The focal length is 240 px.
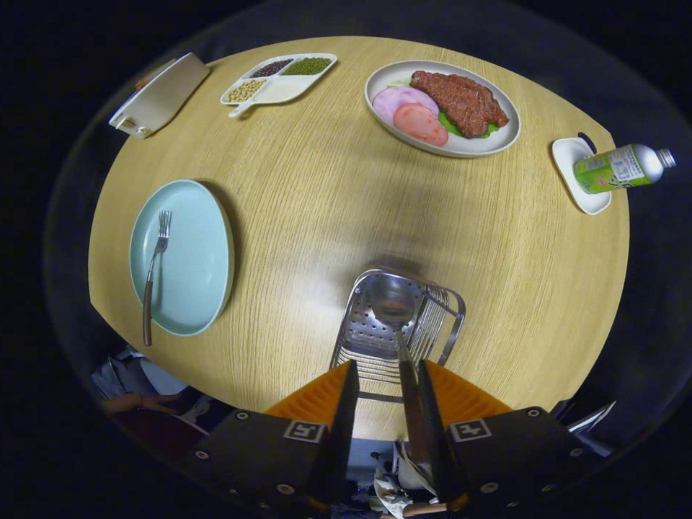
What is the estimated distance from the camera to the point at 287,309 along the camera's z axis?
0.247 meters

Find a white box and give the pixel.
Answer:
(159, 95)

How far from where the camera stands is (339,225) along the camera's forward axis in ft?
0.782

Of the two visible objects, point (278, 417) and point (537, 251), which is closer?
point (278, 417)

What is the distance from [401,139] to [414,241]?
0.133m

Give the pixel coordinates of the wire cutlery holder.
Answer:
[453, 317]

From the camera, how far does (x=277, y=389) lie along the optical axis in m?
0.252

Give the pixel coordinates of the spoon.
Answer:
(391,299)

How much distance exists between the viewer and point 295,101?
0.792 ft

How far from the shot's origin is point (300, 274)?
24.4cm

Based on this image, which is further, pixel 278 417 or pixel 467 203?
pixel 467 203

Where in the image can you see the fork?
(148, 305)

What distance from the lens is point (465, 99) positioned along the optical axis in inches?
7.40

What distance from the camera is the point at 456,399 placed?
0.078 m

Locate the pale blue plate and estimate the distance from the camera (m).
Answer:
[200,252], 0.250 m

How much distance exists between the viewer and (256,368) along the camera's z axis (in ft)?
0.830

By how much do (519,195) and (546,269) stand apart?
4.42 inches

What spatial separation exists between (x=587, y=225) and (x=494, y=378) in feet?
0.947

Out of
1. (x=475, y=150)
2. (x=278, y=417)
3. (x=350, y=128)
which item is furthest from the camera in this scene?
(x=350, y=128)

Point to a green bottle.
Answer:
(617, 168)

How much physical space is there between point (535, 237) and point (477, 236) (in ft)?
0.273

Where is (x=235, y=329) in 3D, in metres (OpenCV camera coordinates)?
(-0.139, 0.094, 0.254)

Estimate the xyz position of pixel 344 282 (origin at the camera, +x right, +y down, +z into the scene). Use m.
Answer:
(-0.002, 0.026, 0.240)
